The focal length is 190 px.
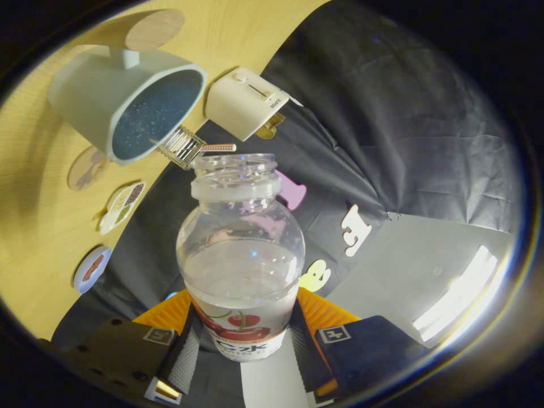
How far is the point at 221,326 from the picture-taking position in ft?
0.267

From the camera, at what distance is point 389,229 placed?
130.8 centimetres

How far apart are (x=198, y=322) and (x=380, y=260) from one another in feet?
5.164

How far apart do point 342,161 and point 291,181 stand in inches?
16.20

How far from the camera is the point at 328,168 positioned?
1.009 meters

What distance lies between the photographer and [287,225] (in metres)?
0.089

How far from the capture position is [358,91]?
0.583 meters

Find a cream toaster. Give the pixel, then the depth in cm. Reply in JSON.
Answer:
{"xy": [245, 102], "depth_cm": 32.9}

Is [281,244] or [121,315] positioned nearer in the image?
[281,244]

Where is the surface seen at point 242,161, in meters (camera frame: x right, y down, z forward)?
(-0.012, -0.021, 0.077)

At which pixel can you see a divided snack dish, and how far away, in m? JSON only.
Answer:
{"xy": [123, 207], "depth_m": 0.302}

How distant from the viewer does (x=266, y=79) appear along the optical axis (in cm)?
72.4

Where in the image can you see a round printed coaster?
(86, 168)

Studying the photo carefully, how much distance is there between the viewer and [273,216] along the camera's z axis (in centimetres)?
8.6

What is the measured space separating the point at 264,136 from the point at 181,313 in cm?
52.6

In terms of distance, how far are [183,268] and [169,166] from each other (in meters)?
0.709

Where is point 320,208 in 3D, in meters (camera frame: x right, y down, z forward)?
(0.270, 0.029, 1.009)

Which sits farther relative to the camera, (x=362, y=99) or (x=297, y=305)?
(x=362, y=99)

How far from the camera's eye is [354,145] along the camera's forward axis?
0.928m

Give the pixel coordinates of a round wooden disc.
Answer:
(154,28)

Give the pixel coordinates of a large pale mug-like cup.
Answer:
(132, 107)

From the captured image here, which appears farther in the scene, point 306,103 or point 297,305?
point 306,103

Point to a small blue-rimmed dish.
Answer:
[91,269]
